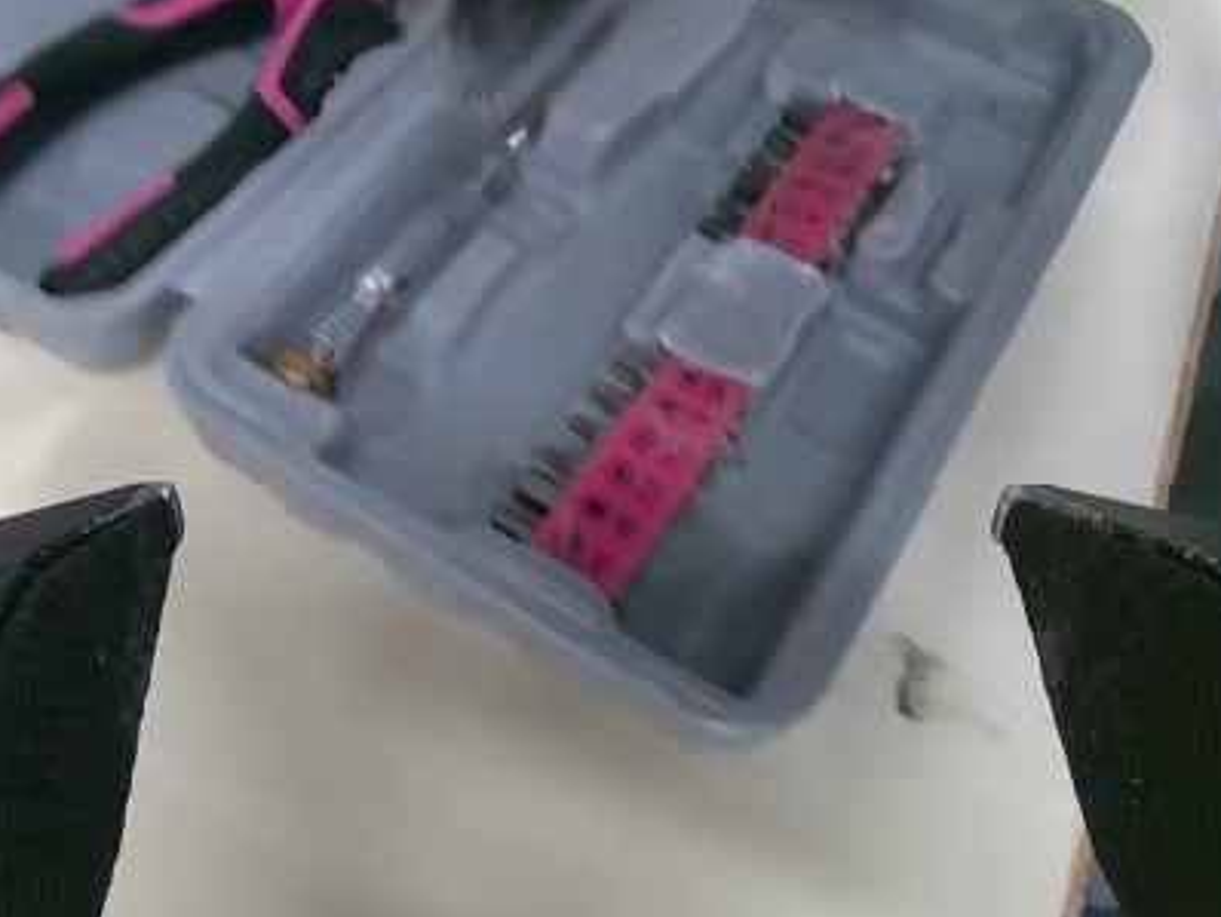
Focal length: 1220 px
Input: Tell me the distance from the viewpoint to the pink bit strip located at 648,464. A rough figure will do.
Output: 0.20 m
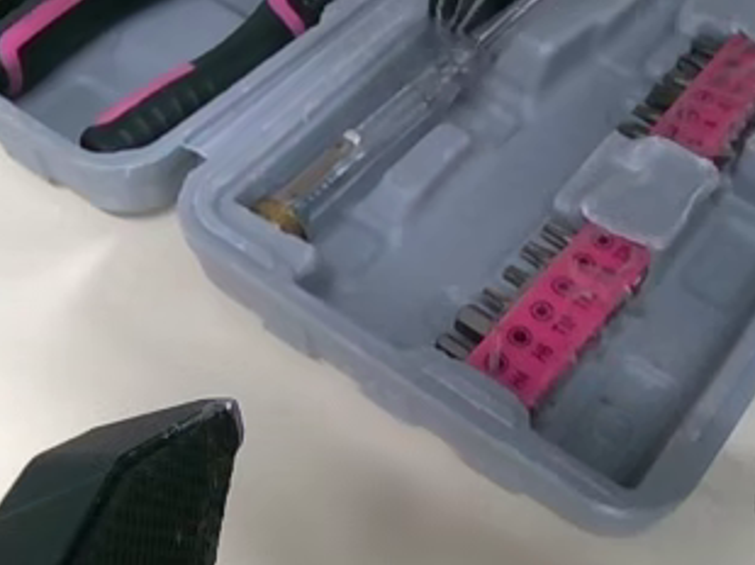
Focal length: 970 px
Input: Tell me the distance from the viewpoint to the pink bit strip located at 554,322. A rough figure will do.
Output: 0.19 m
